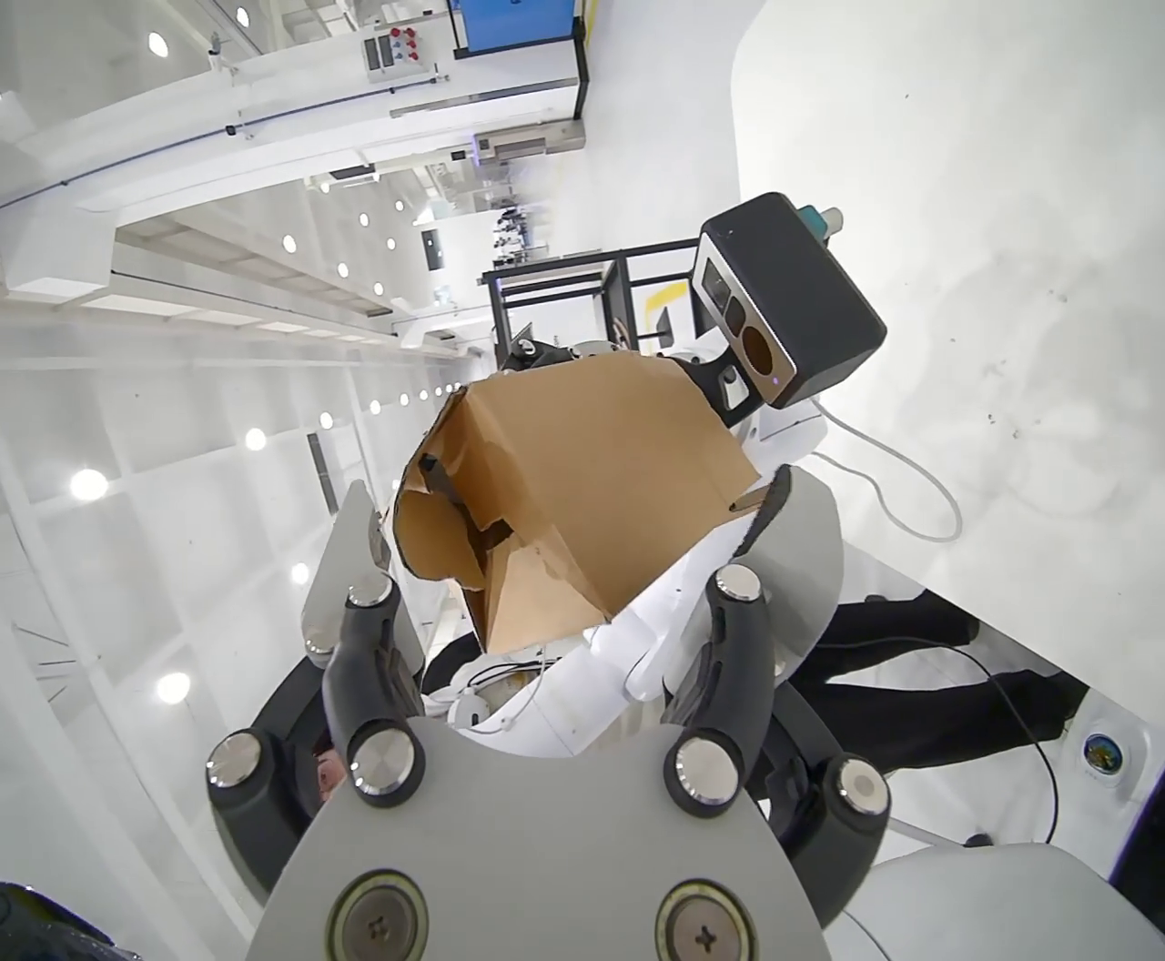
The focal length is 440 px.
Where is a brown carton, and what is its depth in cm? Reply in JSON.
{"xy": [556, 489], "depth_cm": 13.3}
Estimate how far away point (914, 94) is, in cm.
29.2
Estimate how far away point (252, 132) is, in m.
2.987
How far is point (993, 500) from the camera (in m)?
0.297
